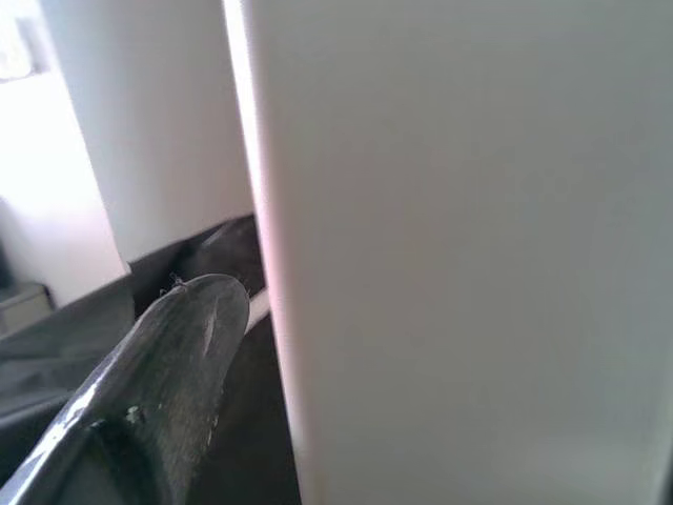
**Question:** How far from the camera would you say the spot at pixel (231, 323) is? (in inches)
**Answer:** Roughly 3.1 inches from the viewpoint.

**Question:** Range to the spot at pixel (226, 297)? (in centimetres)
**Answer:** The depth is 7.7 centimetres.

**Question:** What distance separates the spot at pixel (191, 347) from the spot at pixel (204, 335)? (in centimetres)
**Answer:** Just about 0.3 centimetres.

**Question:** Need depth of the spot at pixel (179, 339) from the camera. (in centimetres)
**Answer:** The spot at pixel (179, 339) sits about 7.0 centimetres away.

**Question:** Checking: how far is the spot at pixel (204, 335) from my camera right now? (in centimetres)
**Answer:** It's about 7.4 centimetres away.

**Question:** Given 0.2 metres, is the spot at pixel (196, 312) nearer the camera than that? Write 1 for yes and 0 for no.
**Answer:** 1

